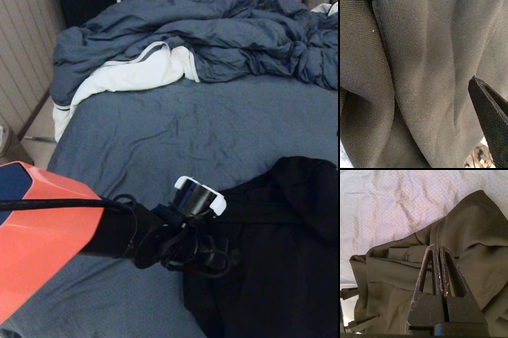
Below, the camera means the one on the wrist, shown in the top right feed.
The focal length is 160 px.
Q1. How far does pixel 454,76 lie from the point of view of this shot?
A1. 17.1 centimetres

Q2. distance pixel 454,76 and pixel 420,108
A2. 5.1 centimetres

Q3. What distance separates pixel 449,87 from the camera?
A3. 17.0 centimetres

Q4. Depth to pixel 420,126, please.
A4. 15.2 centimetres

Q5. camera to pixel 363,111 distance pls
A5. 11.6 centimetres

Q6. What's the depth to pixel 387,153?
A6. 15.5 centimetres

